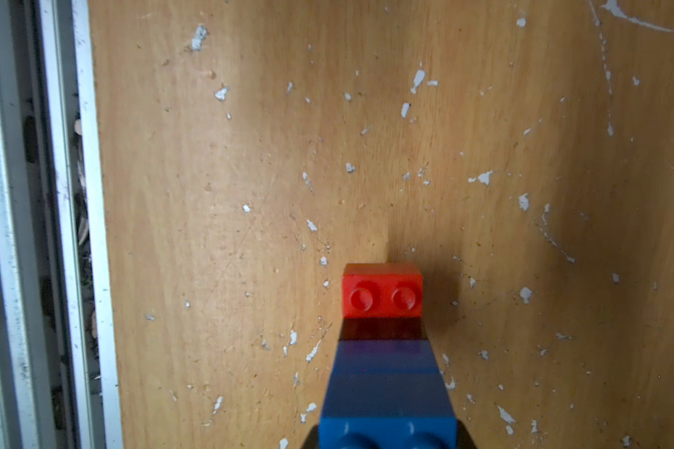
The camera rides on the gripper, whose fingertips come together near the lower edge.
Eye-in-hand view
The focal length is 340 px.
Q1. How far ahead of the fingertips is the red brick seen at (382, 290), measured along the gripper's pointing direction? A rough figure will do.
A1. 4 centimeters

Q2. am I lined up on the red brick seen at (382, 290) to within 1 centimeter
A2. Nope

